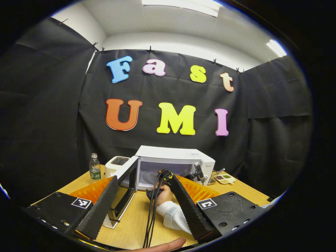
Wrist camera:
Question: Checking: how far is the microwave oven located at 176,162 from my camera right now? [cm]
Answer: ~50.3 centimeters

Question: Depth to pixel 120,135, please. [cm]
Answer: ~84.4 centimeters

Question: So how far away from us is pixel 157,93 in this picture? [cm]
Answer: ~94.9 centimeters

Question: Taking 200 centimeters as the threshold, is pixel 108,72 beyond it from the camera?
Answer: no

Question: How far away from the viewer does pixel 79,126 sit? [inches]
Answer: ~28.4 inches

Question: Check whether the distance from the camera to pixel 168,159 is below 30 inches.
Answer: yes

